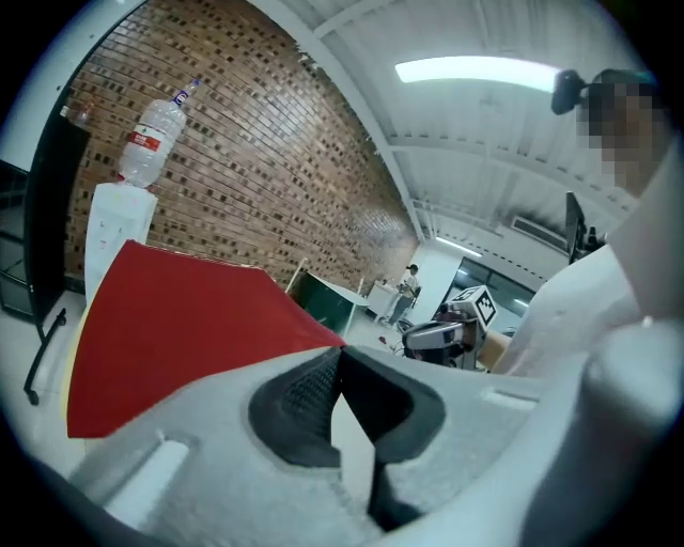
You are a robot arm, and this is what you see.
The z-distance from the camera to the surface at x=481, y=221 is 2.35 m.
Out of the surface at x=362, y=295 and the surface at x=384, y=168, the one further from the camera is the surface at x=362, y=295.
The depth of the surface at x=464, y=217 is 2.67 m.
From where the picture was taken, the surface at x=279, y=352 is about 0.33 m away.
Along the camera's viewing axis, the surface at x=366, y=269 is 2.97 m out.
The surface at x=423, y=315 appears at a camera distance of 4.30 m.
